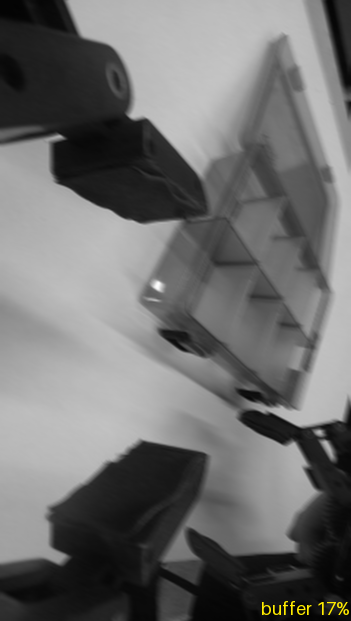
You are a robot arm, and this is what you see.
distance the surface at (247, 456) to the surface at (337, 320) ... 27.2 centimeters
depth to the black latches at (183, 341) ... 19.5 centimeters
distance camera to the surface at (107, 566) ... 7.0 centimeters
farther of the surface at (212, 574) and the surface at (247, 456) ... the surface at (247, 456)
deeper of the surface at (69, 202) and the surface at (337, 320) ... the surface at (337, 320)
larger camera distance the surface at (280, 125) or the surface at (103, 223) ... the surface at (280, 125)
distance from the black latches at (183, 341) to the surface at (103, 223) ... 8.4 centimeters
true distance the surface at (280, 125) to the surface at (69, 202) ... 23.7 centimeters
